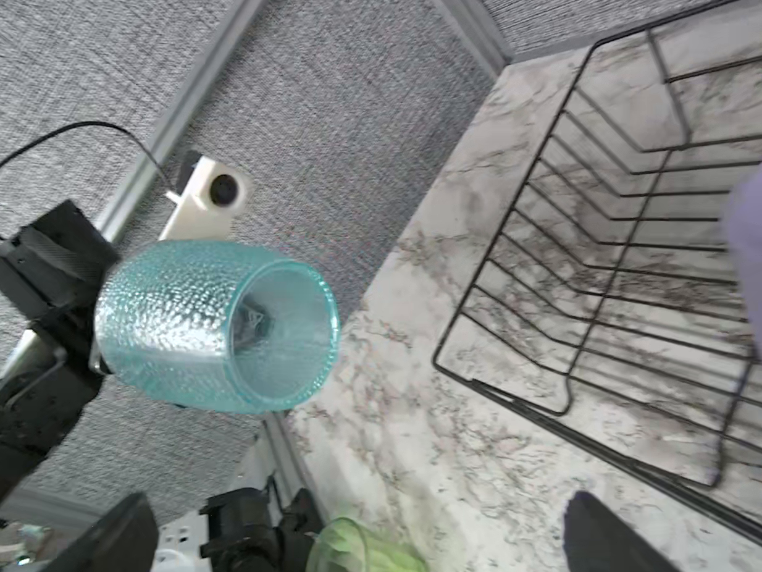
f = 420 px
Is the textured light blue cup farther from the right or left edge of the photo?
Right.
The textured light blue cup would linger in the frame longest under a pan in which direction, left or right?
Left.
